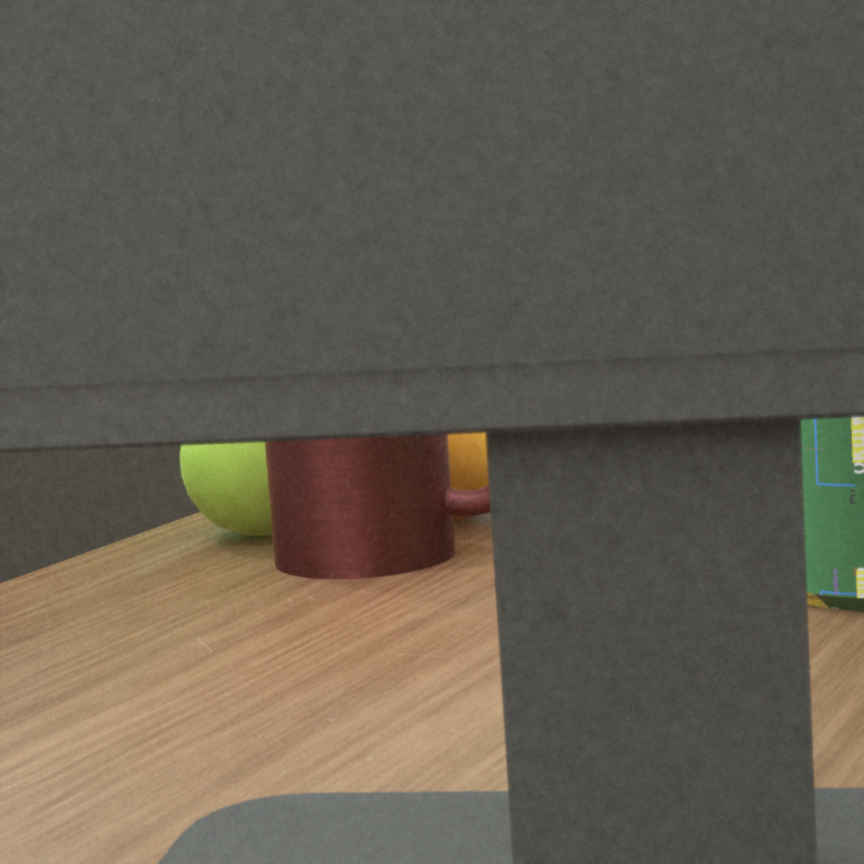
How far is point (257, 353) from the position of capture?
0.320m

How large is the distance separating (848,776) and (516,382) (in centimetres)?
17.8

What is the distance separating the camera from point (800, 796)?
0.329 meters

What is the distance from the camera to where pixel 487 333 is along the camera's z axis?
31.4 centimetres

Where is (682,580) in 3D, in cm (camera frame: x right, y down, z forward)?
(4.4, 2.6, 32.6)

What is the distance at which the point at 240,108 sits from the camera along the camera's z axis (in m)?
0.314

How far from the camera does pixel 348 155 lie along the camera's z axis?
31.2cm

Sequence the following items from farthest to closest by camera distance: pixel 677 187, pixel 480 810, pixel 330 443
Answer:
1. pixel 330 443
2. pixel 480 810
3. pixel 677 187

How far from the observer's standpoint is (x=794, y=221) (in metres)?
0.303

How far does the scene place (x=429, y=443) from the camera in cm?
68.4

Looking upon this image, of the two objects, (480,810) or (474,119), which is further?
(480,810)

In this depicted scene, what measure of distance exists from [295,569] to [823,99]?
41.9 centimetres

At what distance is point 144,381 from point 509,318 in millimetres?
66

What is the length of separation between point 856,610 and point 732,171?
31.3 cm

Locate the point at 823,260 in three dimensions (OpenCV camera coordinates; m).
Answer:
(0.064, -0.028, 0.303)

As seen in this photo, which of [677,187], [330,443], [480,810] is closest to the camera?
[677,187]

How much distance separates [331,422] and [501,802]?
0.129 m

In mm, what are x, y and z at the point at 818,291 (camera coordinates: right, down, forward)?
(64, -23, 304)

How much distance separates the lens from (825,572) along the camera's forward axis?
58.4 centimetres

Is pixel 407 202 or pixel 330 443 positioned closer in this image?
pixel 407 202

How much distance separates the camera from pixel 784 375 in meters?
0.307

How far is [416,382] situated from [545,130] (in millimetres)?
48
